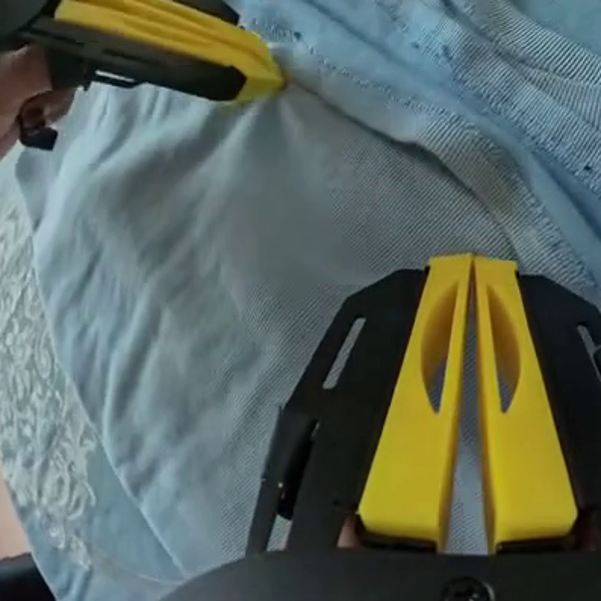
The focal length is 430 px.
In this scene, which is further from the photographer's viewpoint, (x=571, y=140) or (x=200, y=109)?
(x=200, y=109)

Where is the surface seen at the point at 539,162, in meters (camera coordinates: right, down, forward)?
(0.148, -0.090, 0.235)

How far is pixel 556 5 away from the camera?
0.783 ft

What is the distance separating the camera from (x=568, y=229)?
0.220 metres

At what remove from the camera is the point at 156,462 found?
39.5 centimetres

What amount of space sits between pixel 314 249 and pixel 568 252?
18.1cm

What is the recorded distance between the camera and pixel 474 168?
0.254 m

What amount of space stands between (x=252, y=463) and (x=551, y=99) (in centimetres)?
34.9

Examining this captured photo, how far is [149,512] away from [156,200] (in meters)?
0.296

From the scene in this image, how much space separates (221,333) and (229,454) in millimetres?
96

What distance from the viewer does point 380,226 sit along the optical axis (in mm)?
301

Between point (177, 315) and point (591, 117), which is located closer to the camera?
point (591, 117)

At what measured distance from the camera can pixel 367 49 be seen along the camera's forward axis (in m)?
0.313

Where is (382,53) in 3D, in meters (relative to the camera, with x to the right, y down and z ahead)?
(0.053, -0.197, 0.308)

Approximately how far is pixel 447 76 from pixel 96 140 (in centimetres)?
40.3

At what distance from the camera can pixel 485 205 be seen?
10.13 inches

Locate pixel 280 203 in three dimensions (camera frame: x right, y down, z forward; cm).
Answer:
(-1.7, -7.4, 33.9)

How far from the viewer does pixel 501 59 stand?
251 millimetres

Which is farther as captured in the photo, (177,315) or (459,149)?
(177,315)

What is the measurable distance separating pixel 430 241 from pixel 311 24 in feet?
0.750

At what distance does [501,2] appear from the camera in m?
0.256
